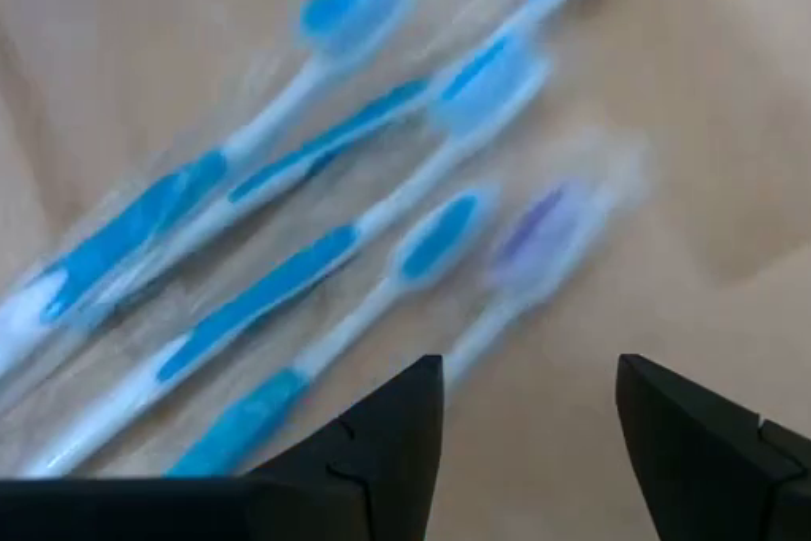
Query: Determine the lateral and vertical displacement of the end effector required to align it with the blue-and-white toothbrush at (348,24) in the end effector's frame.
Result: To center the blue-and-white toothbrush at (348,24) on the tool axis, the gripper moves 2.0 inches left and 3.0 inches up.
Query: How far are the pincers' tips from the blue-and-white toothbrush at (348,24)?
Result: The fingertips are 4.6 inches from the blue-and-white toothbrush at (348,24).
